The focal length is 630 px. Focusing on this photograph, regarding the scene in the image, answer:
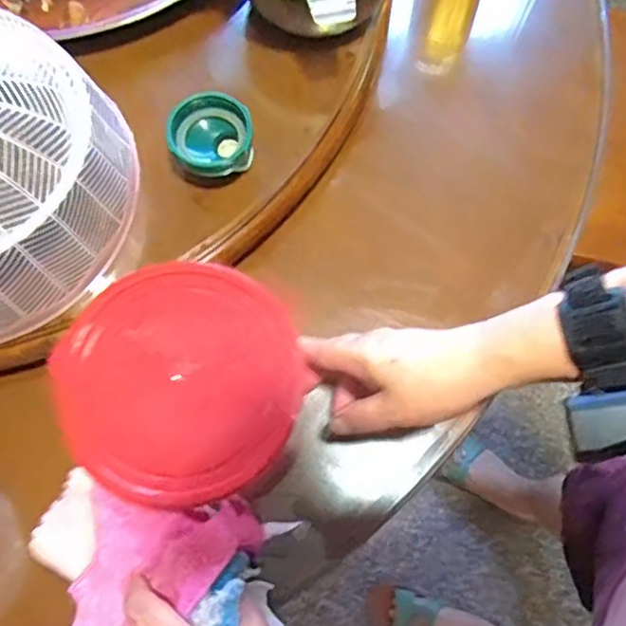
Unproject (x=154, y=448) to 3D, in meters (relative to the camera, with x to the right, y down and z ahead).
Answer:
(-0.098, 0.083, 0.390)

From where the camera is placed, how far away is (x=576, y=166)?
1.803 ft

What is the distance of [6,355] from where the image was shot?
46.8 centimetres

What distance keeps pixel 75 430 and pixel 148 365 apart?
0.191 feet

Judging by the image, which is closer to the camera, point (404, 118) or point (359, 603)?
point (404, 118)

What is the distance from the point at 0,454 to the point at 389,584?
78.1 centimetres

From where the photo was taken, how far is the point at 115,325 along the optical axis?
407 mm

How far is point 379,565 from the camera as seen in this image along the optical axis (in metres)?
1.156

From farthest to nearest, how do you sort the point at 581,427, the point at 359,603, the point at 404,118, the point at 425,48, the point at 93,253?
1. the point at 359,603
2. the point at 425,48
3. the point at 404,118
4. the point at 93,253
5. the point at 581,427

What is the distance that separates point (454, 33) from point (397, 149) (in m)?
0.207

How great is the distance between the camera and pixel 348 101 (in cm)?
53.3

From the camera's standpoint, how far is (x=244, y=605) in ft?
1.312

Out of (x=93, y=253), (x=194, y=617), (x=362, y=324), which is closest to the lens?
(x=194, y=617)

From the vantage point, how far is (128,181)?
47.7 centimetres

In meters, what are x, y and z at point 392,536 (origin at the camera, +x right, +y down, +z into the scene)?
(0.147, 0.415, 1.174)

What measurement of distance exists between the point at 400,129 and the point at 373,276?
143 millimetres

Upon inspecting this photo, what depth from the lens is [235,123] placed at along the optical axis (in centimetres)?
48.7

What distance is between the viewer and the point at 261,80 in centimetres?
57.0

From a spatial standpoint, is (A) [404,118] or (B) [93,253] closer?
(B) [93,253]

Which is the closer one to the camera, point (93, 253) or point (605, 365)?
point (605, 365)

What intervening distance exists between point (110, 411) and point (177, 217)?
8.91 inches

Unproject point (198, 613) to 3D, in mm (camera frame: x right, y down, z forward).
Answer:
(-68, 180, 379)

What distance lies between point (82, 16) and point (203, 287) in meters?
0.294
